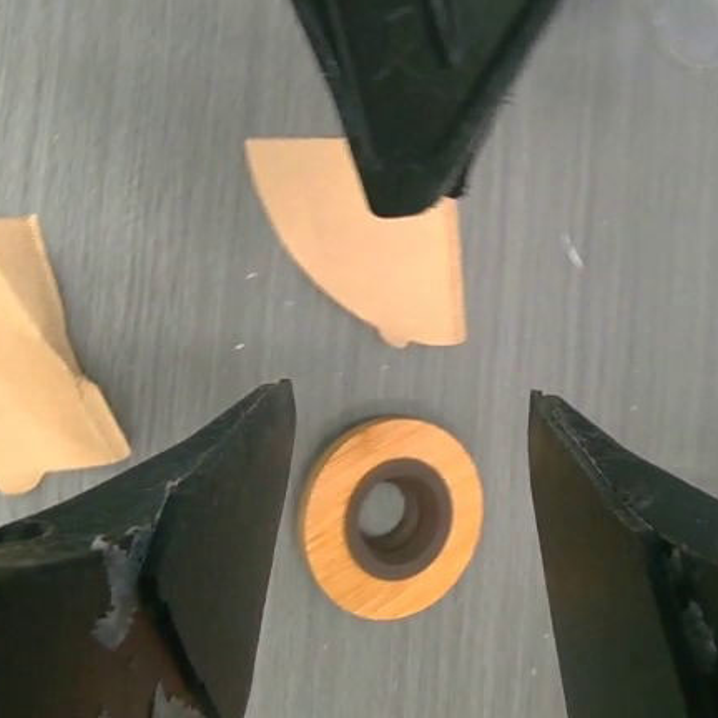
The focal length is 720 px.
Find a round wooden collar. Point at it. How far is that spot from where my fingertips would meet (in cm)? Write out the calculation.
Where the fingertips would meet: pixel (406, 403), depth ≈ 14.9 cm
Round wooden collar: pixel (384, 575), depth ≈ 35.5 cm
Forward = object depth - fingertip depth = 35.5 - 14.9 = 20.6 cm
Right of the fingertips ≈ -1.5 cm
Down from the fingertips ≈ 10.9 cm
Total distance = sqrt(forward^2 + right^2 + down^2) = sqrt(20.6^2 + (-1.5)^2 + 10.9^2) = 23.4 cm
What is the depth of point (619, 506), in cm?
8.5
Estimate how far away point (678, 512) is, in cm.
8.2
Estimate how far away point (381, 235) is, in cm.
38.2
